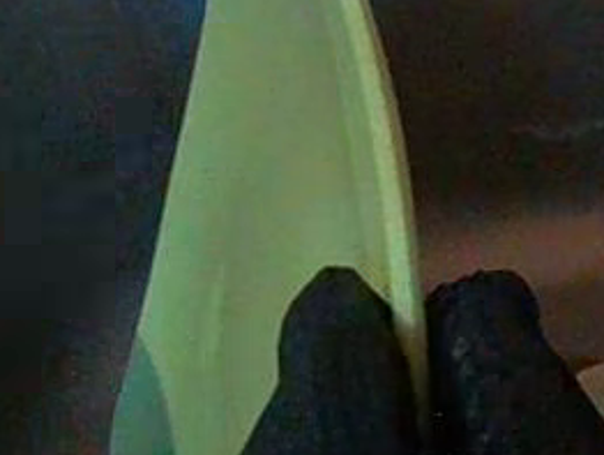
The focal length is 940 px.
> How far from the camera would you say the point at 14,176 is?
Approximately 33.7cm.
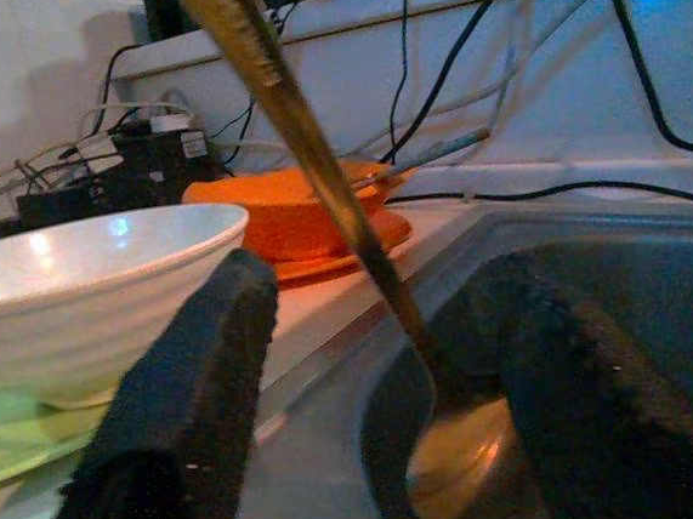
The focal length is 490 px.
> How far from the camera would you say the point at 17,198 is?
Approximately 48.4cm.
